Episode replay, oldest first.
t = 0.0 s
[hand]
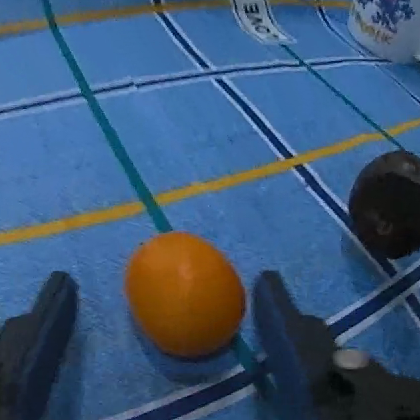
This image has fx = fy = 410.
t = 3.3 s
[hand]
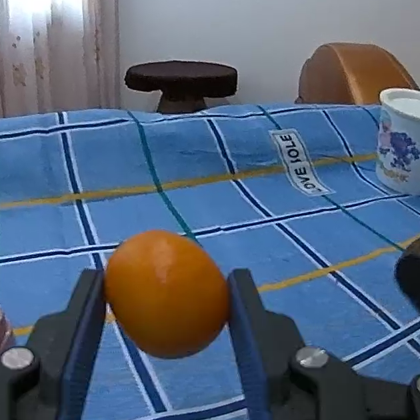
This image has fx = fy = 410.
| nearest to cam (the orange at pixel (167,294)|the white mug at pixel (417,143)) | The orange. |
